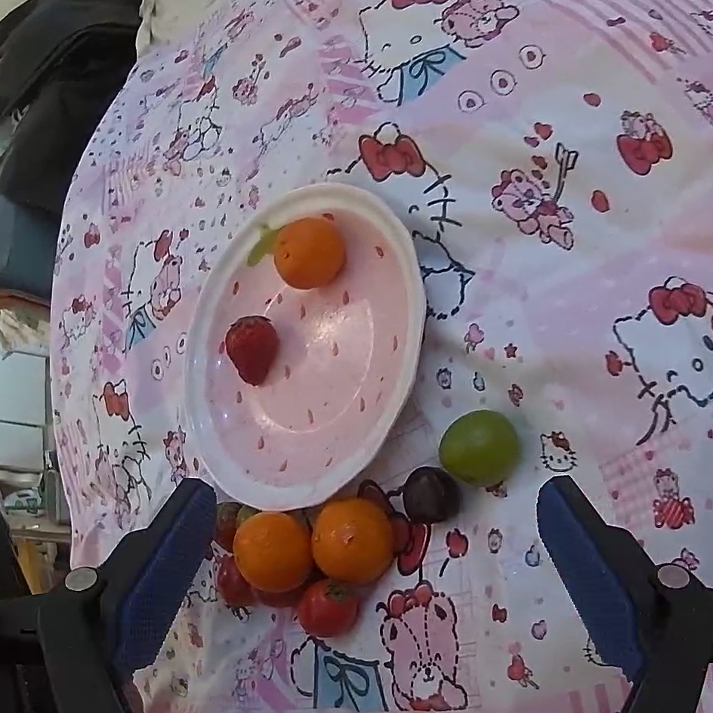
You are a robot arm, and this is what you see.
If I crop a thin strip at a time from the left side, which of the orange at <350, 539> or the green fruit at <480, 450> stays in the picture longer?
A) the green fruit B) the orange
A) the green fruit
In the camera image, is it false that the orange at <350, 539> isn't on the green fruit at <480, 450>'s right?
A) no B) yes
A) no
